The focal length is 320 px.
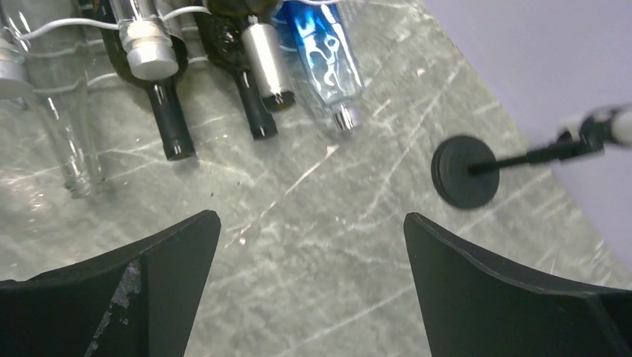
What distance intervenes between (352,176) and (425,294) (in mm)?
318

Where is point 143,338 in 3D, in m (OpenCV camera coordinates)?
(-0.050, 0.045, 0.089)

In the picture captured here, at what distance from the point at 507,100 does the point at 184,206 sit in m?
0.511

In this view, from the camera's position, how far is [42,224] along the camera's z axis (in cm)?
32.5

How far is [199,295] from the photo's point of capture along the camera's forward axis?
0.414 ft

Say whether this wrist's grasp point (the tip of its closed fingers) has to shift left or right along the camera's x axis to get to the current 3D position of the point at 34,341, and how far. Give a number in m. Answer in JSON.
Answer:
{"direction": "left", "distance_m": 0.046}

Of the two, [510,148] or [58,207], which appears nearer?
[58,207]

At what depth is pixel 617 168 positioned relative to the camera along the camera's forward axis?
468mm

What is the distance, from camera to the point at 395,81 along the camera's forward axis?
47.8 centimetres

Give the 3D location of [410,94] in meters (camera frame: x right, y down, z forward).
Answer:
(0.132, -0.123, 0.483)

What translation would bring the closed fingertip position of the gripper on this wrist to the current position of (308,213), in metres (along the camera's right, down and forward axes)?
(-0.011, 0.028, 0.261)

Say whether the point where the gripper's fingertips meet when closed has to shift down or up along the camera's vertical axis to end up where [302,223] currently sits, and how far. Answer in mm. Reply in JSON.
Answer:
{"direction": "down", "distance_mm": 40}

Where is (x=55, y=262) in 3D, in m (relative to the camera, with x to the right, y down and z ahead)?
(-0.270, 0.086, 0.324)

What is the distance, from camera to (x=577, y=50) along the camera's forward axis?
0.407 metres

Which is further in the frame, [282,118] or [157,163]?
[282,118]

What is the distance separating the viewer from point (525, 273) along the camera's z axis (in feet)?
0.261

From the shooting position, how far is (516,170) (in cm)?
52.7

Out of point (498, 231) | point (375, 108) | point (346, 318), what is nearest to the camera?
point (346, 318)

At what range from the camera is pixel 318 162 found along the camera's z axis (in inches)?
16.71

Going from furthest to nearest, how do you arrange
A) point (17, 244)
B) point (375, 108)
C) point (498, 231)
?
point (498, 231) → point (375, 108) → point (17, 244)

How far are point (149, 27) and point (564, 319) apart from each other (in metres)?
0.279

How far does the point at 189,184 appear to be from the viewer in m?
0.373

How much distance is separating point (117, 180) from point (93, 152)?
4.2 centimetres

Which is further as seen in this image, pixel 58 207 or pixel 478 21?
pixel 478 21

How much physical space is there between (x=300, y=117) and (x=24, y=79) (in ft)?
0.896

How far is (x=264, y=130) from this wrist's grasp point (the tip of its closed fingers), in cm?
22.7
